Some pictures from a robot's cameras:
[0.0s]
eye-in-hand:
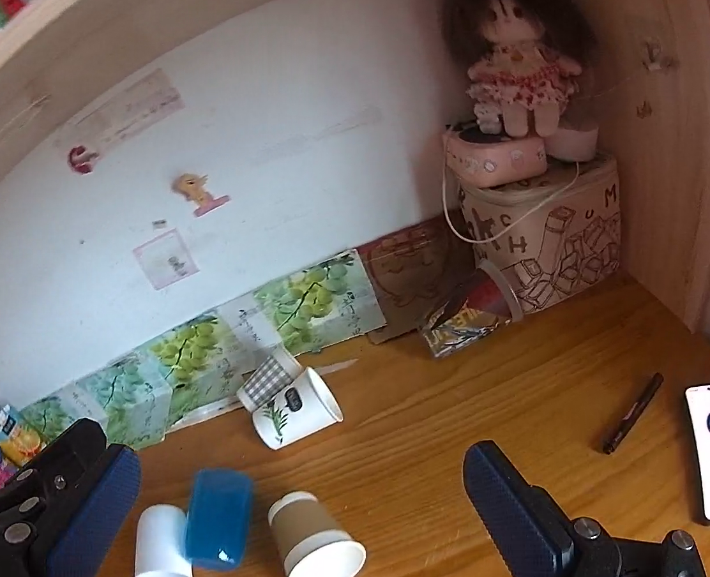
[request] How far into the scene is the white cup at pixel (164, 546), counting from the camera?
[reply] That's 30.5 cm.
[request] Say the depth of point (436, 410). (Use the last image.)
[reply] The depth is 41.2 cm.
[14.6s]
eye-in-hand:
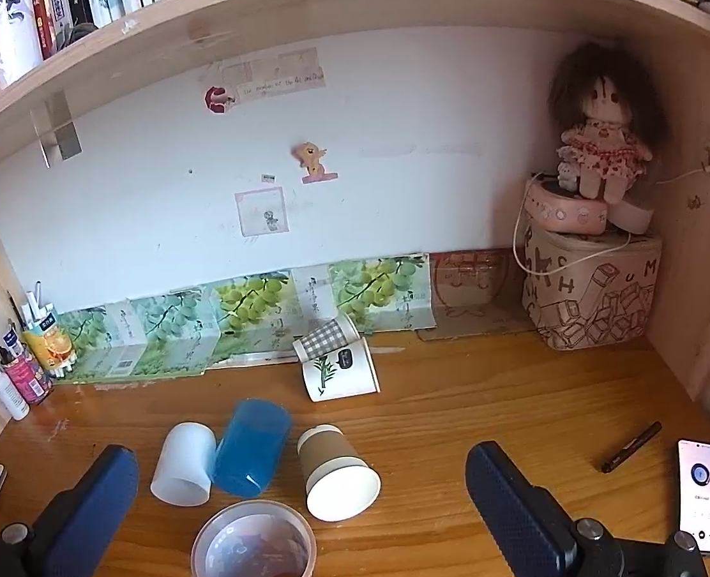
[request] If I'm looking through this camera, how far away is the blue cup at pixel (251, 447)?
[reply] Roughly 37.7 cm.
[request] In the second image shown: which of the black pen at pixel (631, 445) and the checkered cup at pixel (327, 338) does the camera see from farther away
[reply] The checkered cup, by depth.
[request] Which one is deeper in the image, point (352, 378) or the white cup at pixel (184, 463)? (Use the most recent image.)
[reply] Farther: point (352, 378)
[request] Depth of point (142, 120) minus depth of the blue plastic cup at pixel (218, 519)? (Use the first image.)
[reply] Depth difference is 6.2 cm.
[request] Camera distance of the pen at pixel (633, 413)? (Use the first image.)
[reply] Maybe 30.7 cm.
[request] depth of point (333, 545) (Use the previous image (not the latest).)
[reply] Roughly 27.3 cm from the viewpoint.
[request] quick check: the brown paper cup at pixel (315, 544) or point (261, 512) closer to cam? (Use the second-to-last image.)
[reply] Should be the brown paper cup at pixel (315, 544).
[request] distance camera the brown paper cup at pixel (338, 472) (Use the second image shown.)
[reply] It's about 31.9 cm away.
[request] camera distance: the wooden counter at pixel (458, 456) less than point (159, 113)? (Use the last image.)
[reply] Yes.
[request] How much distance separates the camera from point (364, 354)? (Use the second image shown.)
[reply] Point (364, 354) sits about 46.6 cm away.
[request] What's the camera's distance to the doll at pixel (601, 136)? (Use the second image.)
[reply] Somewhere near 41.2 cm.
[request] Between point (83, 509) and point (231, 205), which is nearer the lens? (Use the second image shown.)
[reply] The closer one is point (83, 509).
